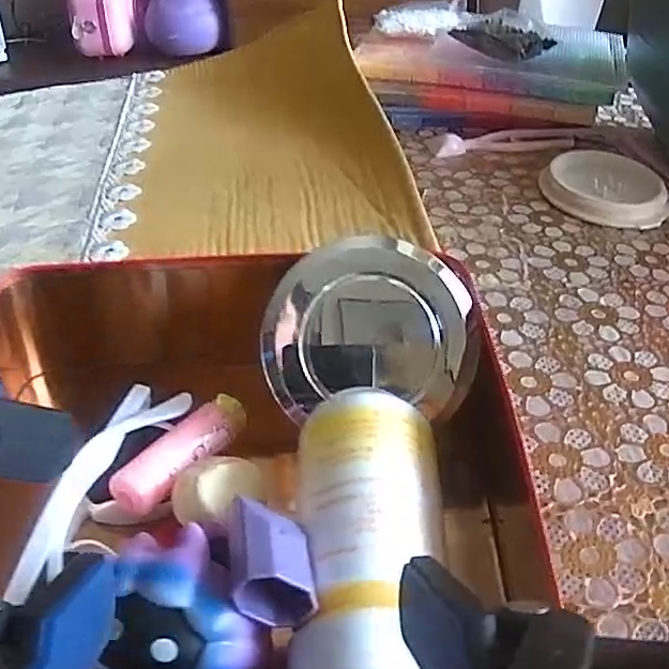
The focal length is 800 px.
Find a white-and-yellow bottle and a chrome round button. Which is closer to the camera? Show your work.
White-and-yellow bottle: pixel (368, 513), depth ≈ 21.4 cm
Chrome round button: pixel (368, 325), depth ≈ 26.6 cm
Comparison: 21.4 < 26.6
Answer: white-and-yellow bottle
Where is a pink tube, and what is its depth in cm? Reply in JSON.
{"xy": [176, 459], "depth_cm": 26.7}
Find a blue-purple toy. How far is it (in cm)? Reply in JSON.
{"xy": [192, 631], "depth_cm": 18.9}
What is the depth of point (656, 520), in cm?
26.7
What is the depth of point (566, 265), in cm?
39.3
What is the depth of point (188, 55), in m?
1.625
